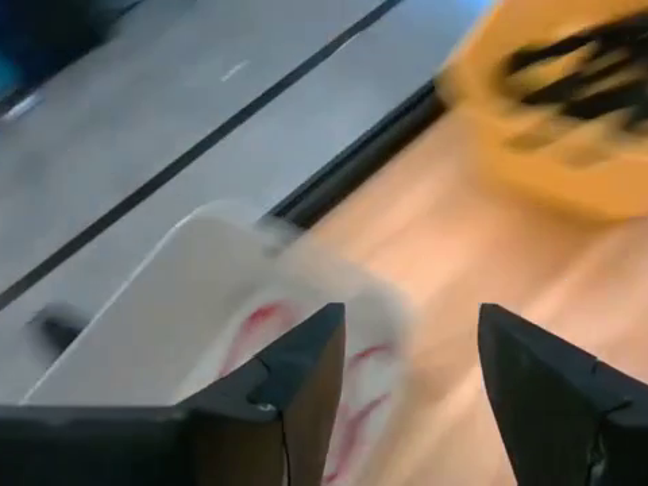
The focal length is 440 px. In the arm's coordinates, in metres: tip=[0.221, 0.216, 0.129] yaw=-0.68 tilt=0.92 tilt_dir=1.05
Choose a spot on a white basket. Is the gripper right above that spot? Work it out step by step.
White basket: at (230, 277)
Going straight down, the gripper lands at: (452, 424)
Offset right in the image ≈ -0.124 m
Offset up in the image ≈ 0.083 m
Image right, in the arm's axes = (cos(yaw), sin(yaw)) = (cos(-0.68), sin(-0.68)) = (0.778, -0.629)
Image up, in the arm's axes = (-sin(yaw), cos(yaw)) = (0.629, 0.778)
Move = offset right * image right + offset up * image up = -0.124 * (0.778, -0.629) + 0.083 * (0.629, 0.778) = (-0.044, 0.143) m
New position = tip + move = (0.221, 0.216) + (-0.044, 0.143) = (0.177, 0.359) m
Length of the move = sqrt((-0.044)^2 + 0.143^2) = 0.150 m
Lined up (within 0.02 m)? 0.150 >= 0.02, so no
